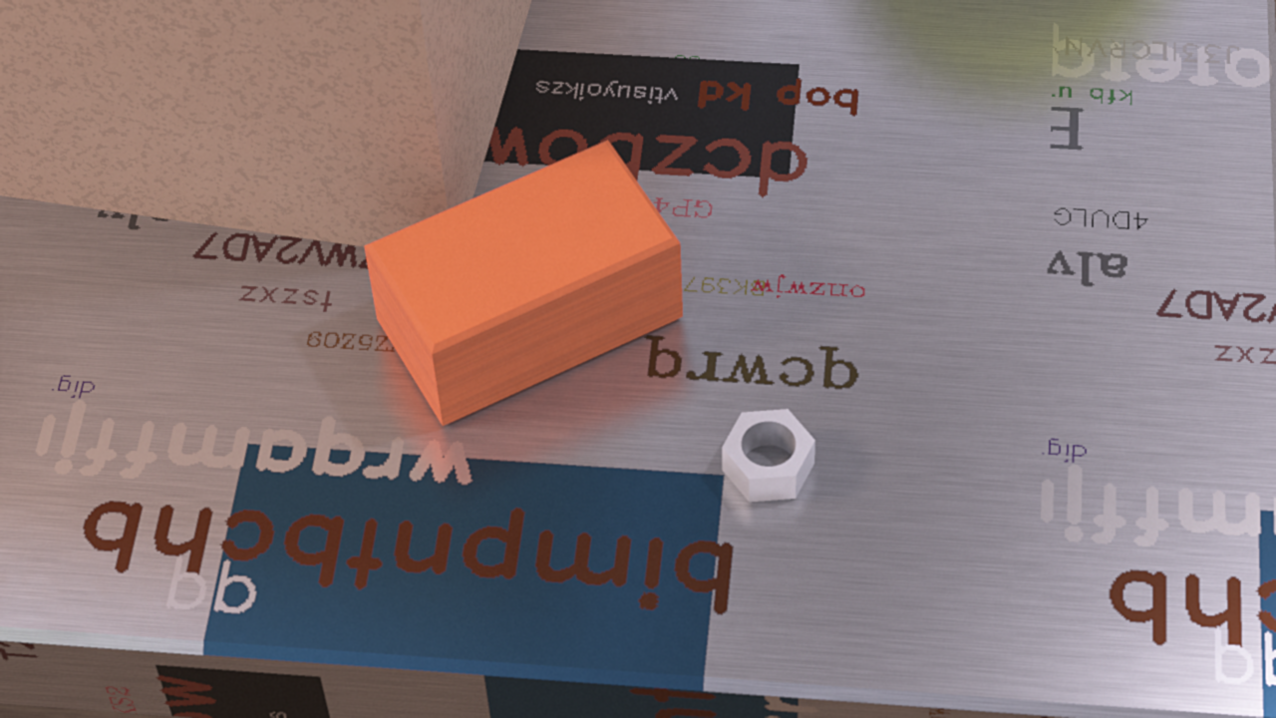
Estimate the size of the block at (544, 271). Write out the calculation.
Physical size ≈ 6.1 cm
Endpoints: (391, 341), (662, 218)
Apparent size = sqrt((662 - 391)^2 + (341 - 218)^2) = 298 px
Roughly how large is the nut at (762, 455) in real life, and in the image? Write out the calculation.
Physical size ≈ 1.8 cm
Endpoints: (723, 458), (813, 452)
Apparent size = sqrt((813 - 723)^2 + (458 - 452)^2) = 90 px
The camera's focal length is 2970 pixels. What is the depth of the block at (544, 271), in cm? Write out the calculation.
Depth = focal length * physical size / apparent size = 2970 * 6.1 / 298 = 60.8 cm
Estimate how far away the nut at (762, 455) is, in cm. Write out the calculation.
Depth = focal length * physical size / apparent size = 2970 * 1.8 / 90 = 59.4 cm
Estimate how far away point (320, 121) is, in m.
0.599
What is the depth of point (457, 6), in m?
0.596
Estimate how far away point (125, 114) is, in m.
0.610
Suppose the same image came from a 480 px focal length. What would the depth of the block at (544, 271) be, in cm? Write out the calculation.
Depth = focal length * physical size / apparent size = 480 * 6.1 / 298 = 9.8 cm
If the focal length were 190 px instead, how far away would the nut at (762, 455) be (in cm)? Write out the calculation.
Depth = focal length * physical size / apparent size = 190 * 1.8 / 90 = 3.8 cm
